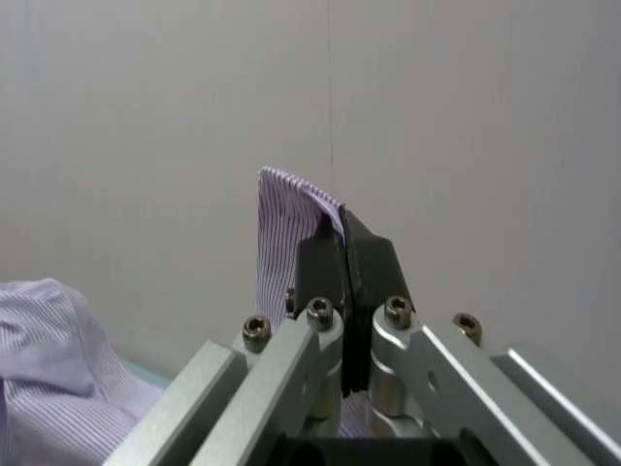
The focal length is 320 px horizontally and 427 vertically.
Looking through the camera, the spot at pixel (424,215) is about 57.7 centimeters away.
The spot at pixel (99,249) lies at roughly 112.4 centimeters from the camera.
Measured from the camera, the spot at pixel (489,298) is 54.3 centimeters away.
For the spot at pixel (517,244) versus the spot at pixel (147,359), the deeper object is the spot at pixel (147,359).
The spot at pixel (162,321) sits 100.2 centimeters from the camera.
